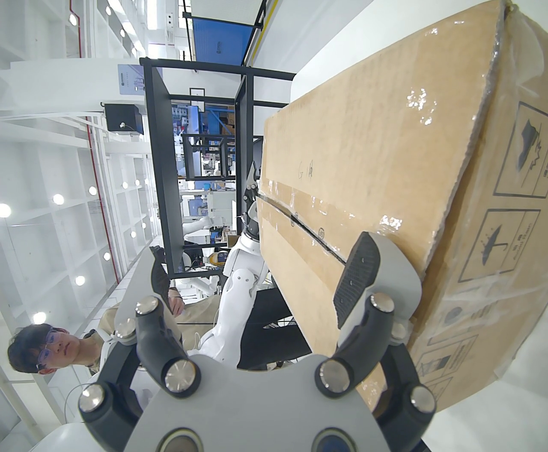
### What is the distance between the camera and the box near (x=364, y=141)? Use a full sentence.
The depth at the box near (x=364, y=141) is 11.5 cm.

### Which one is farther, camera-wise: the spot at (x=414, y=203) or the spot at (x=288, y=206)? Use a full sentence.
Of the spot at (x=414, y=203) and the spot at (x=288, y=206), the one with the larger depth is the spot at (x=288, y=206).

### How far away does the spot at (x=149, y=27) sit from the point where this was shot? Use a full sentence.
In this image, the depth of the spot at (x=149, y=27) is roughly 377.7 cm.

